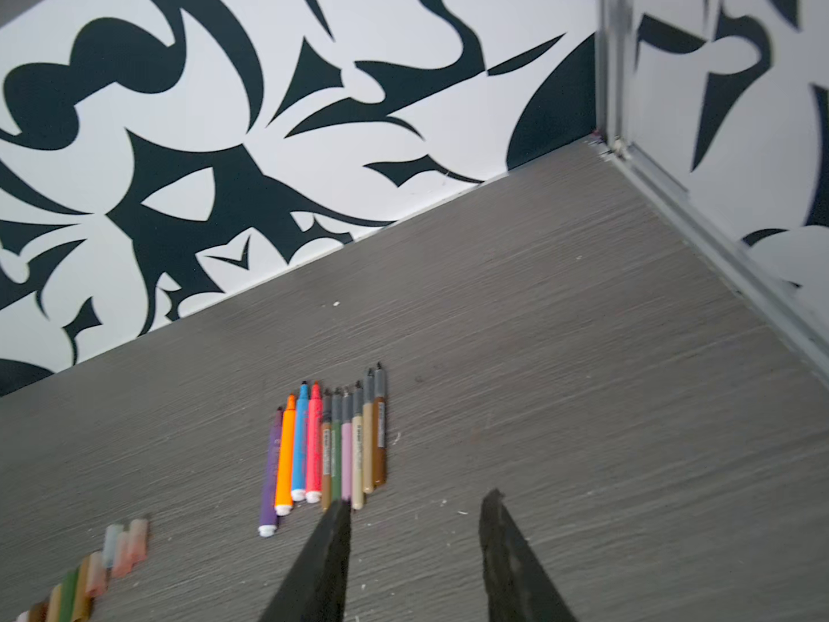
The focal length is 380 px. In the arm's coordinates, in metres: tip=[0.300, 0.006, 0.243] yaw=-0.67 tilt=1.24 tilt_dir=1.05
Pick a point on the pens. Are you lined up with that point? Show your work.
Pens: pixel (326, 450)
Spot straight below the gripper: (552, 616)
Error right in the image ≈ -0.189 m
Error up in the image ≈ 0.129 m
Image right, in the arm's axes = (cos(yaw), sin(yaw)) = (cos(-0.67), sin(-0.67)) = (0.784, -0.621)
Image up, in the arm's axes = (-sin(yaw), cos(yaw)) = (0.621, 0.784)
Move = error right · image right + error up · image up = -0.189 · (0.784, -0.621) + 0.129 · (0.621, 0.784) = (-0.068, 0.219) m
Target = tip + move = (0.300, 0.006) + (-0.068, 0.219) = (0.232, 0.225) m
Distance to move = √((-0.068)² + 0.219²) = 0.229 m
Lined up (within 0.02 m)? 0.229 ≥ 0.02, so no
